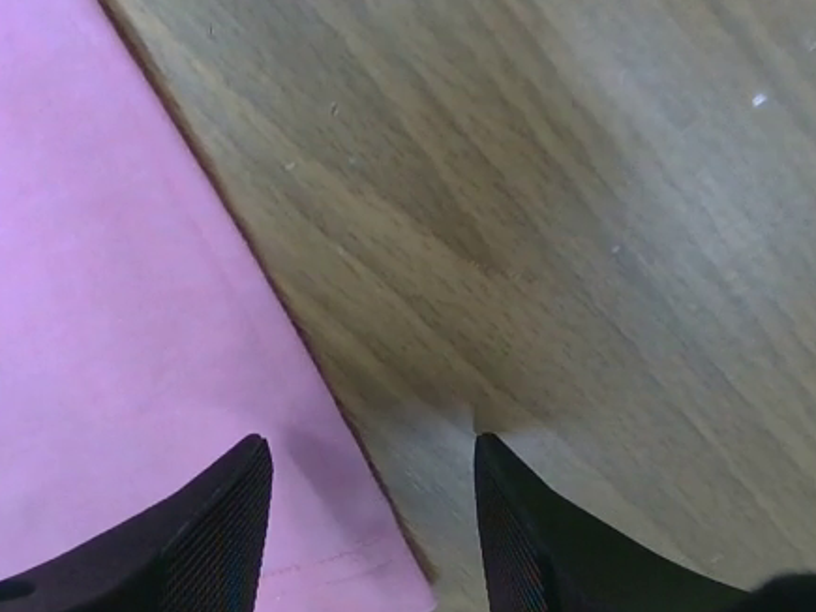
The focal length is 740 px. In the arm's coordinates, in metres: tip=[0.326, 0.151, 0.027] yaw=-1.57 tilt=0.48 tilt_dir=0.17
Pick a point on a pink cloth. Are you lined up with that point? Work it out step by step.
Pink cloth: at (40, 325)
Spot straight below the gripper: (376, 424)
Offset right in the picture ≈ -0.072 m
Offset up in the picture ≈ 0.022 m
Picture right, in the arm's axes = (cos(yaw), sin(yaw)) = (cos(-1.57), sin(-1.57)) = (0.001, -1.000)
Picture up, in the arm's axes = (-sin(yaw), cos(yaw)) = (1.000, 0.001)
Move = offset right × picture right + offset up × picture up = -0.072 × (0.001, -1.000) + 0.022 × (1.000, 0.001) = (0.022, 0.072) m
New position = tip + move = (0.326, 0.151) + (0.022, 0.072) = (0.348, 0.223) m
Length of the move = √(0.022² + 0.072²) = 0.075 m
Lined up (within 0.02 m)? 0.075 ≥ 0.02, so no
